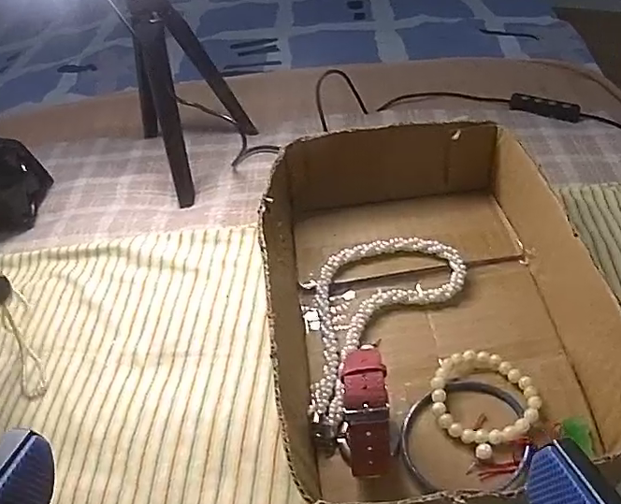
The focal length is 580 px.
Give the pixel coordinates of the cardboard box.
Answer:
[588, 251]

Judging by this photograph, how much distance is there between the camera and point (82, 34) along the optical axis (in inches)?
34.23

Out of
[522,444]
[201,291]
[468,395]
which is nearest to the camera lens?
[522,444]

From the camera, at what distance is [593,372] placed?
288 millimetres

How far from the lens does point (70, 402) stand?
0.333m

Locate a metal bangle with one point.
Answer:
[430,449]

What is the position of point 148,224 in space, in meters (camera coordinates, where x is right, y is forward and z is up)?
(-0.131, 0.454, 0.022)

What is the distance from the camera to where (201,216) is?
0.453 m

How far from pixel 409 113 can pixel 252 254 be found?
22.4cm

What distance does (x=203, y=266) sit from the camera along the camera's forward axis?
15.98 inches

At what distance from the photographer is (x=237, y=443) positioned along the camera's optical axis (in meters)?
0.304

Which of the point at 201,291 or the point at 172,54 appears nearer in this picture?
the point at 201,291

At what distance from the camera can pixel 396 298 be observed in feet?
1.172

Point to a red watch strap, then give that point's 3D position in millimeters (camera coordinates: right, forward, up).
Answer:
(366,412), at (25, 244, -70)

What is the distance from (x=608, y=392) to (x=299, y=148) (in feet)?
0.842

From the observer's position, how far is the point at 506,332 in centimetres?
33.6

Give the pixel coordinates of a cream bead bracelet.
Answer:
(488, 402)

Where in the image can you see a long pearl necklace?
[395, 262]

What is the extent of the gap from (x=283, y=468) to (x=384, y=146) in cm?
23.3

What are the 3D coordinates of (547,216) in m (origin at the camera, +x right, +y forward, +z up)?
(0.149, 0.340, 0.023)

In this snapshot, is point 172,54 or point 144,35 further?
point 172,54

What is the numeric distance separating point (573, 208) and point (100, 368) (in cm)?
35.8
